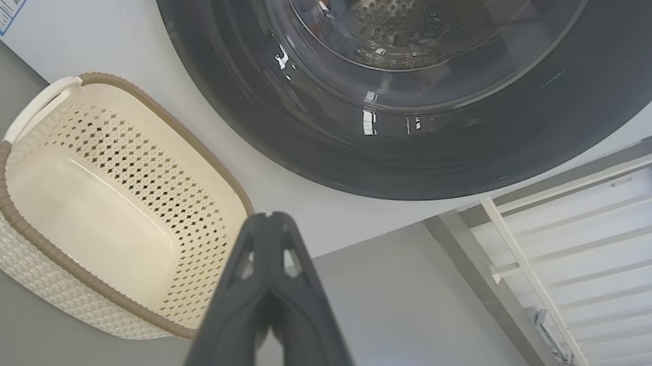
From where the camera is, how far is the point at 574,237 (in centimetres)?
148.4

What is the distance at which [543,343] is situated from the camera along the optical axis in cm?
177.9

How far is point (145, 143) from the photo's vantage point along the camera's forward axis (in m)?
0.48

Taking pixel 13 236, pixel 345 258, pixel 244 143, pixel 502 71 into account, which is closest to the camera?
pixel 13 236

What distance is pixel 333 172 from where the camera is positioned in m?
0.45

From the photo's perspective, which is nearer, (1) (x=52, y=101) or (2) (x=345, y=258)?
(1) (x=52, y=101)

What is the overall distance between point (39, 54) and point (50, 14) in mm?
64

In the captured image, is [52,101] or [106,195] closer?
[52,101]

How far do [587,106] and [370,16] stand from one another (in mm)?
210

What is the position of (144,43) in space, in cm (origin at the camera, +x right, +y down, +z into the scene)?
(-19.9, -15.3, 41.3)

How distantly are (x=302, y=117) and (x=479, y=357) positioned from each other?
131.0 cm

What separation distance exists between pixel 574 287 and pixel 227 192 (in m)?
1.54

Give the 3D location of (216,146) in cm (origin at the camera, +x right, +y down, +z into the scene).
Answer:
(-14.0, -4.6, 50.4)

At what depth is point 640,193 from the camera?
134.3 centimetres

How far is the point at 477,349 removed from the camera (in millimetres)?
1447

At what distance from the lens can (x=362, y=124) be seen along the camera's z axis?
0.43 m

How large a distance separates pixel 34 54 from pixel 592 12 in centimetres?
57.9

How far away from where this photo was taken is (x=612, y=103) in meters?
0.37

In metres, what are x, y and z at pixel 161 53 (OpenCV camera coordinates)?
(-0.182, -0.144, 0.420)

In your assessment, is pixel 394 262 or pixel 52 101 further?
pixel 394 262

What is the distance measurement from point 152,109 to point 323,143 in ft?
0.69

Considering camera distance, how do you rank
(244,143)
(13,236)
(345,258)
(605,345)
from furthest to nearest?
(605,345) → (345,258) → (244,143) → (13,236)

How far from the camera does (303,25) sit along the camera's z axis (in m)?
0.40
